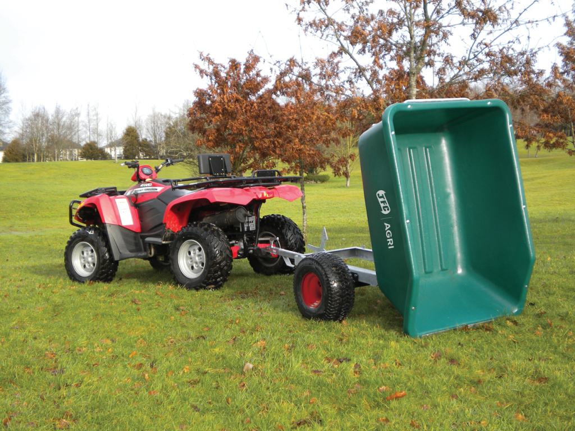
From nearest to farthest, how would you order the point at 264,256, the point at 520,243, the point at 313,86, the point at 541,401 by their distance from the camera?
the point at 541,401 < the point at 520,243 < the point at 264,256 < the point at 313,86

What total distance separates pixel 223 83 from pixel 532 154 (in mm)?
68380

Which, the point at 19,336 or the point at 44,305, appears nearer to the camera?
the point at 19,336

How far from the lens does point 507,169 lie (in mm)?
4547

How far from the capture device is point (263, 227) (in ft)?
24.0

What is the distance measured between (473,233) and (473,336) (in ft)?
4.20

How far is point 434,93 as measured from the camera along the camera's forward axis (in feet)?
32.4

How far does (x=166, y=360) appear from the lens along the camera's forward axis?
3.87m

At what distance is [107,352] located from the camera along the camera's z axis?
4094 millimetres

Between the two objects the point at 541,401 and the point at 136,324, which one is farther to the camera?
the point at 136,324

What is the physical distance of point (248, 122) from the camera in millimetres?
10031

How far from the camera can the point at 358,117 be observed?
9.36m

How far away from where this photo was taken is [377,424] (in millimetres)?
2820

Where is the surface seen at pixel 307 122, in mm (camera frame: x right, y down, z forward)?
(440, -1997, 10188)

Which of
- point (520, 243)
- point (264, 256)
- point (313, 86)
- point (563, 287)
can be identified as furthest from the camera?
point (313, 86)

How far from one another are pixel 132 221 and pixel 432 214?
4337 millimetres

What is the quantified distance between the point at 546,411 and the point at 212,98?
8852mm

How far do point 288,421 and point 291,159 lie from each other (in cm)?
799

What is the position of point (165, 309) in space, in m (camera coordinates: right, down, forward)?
(-1.40, 1.07, 5.42)

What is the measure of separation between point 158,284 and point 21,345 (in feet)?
8.72

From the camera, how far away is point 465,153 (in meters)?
4.98

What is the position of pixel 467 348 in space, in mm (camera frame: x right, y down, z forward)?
(1459, 1081, 3844)

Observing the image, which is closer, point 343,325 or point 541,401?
point 541,401
